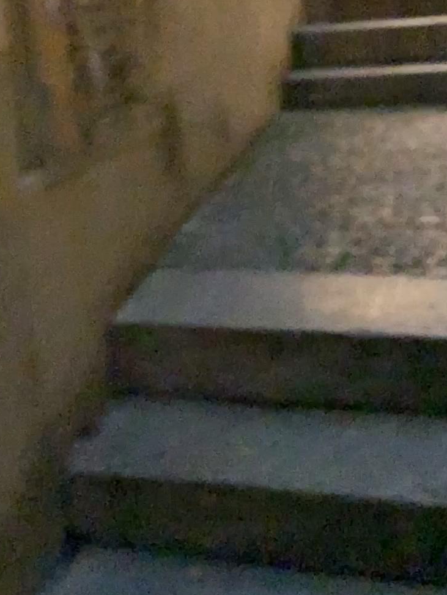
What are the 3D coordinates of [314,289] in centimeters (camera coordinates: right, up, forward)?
(21, 2, 236)

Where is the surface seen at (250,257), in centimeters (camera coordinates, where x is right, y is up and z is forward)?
(7, 11, 261)

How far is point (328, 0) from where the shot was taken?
490 cm

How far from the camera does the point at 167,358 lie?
2.16m

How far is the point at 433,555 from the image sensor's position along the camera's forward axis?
182 centimetres

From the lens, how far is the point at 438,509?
183cm

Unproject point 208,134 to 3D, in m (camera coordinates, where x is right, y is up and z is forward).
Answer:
(-0.05, 0.58, 3.48)

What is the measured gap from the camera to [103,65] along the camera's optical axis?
7.86 feet

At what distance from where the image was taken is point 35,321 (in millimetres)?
2010

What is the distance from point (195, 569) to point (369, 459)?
0.40 metres

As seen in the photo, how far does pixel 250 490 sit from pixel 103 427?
0.38 m

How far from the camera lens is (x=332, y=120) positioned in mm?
4115

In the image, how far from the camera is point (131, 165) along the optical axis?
104 inches

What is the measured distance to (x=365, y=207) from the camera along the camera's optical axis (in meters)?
2.95
